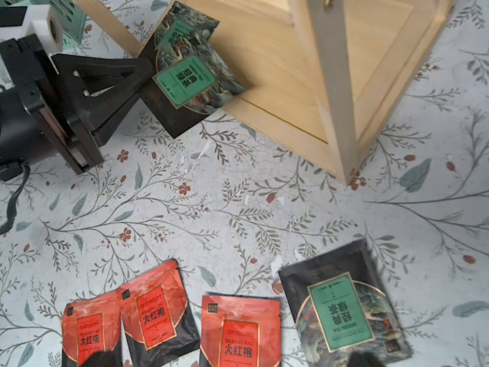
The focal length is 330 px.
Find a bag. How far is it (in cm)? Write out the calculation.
Pixel: (240, 320)
Edge pixels: (200, 354), (281, 359)
Size in pixels = √((281 - 200)² + (359 - 354)²) = 81 px
Actual size ≈ 7.7 cm
Distance from the camera = focal length · actual size / size in pixels = 330 · 7.7 / 81 = 31.4 cm
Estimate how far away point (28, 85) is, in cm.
22.6
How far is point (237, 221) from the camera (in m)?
0.336
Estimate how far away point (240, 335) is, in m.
0.300
